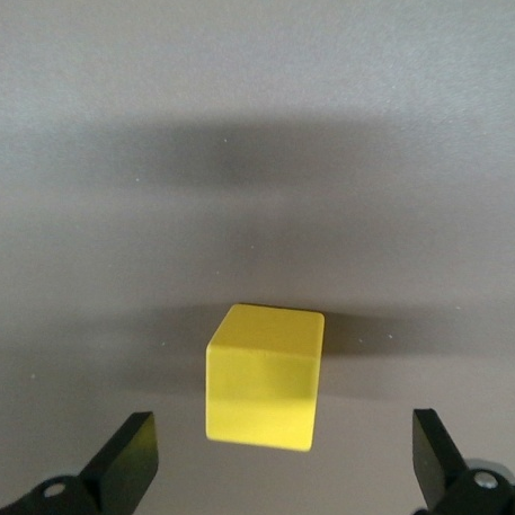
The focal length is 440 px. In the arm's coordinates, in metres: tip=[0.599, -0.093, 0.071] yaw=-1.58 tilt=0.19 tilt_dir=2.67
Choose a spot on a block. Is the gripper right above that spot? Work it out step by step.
Block: at (264, 376)
Where the gripper would land: (295, 374)
Gap right in the picture ≈ -0.014 m
Gap up in the picture ≈ -0.001 m
Picture right, in the arm's axes = (cos(yaw), sin(yaw)) = (cos(-1.58), sin(-1.58)) = (-0.009, -1.000)
Picture up, in the arm's axes = (-sin(yaw), cos(yaw)) = (1.000, -0.009)
Move = gap right * picture right + gap up * picture up = -0.014 * (-0.009, -1.000) + (-0.001) * (1.000, -0.009) = (-0.001, 0.014) m
Goal = tip + move = (0.599, -0.093) + (-0.001, 0.014) = (0.598, -0.079) m
Length of the move = sqrt((-0.001)^2 + 0.014^2) = 0.014 m
Lined up (within 0.02 m)? 0.014 < 0.02, so yes
